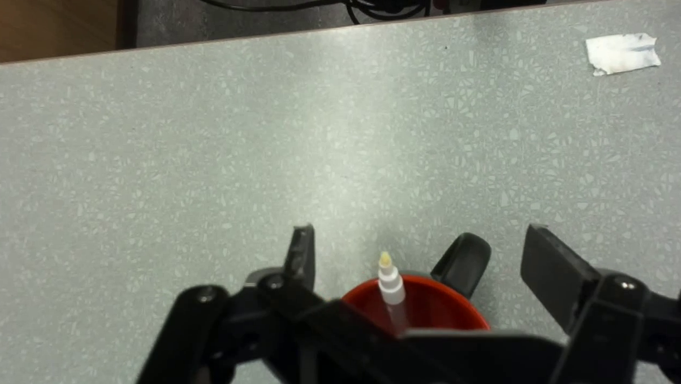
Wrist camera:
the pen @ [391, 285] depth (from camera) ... 0.17 m
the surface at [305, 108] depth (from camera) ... 0.29 m
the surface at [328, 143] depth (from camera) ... 0.29 m
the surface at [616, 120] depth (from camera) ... 0.26 m
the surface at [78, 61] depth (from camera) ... 0.34 m
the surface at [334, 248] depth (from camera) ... 0.28 m
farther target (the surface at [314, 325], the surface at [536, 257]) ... the surface at [536, 257]
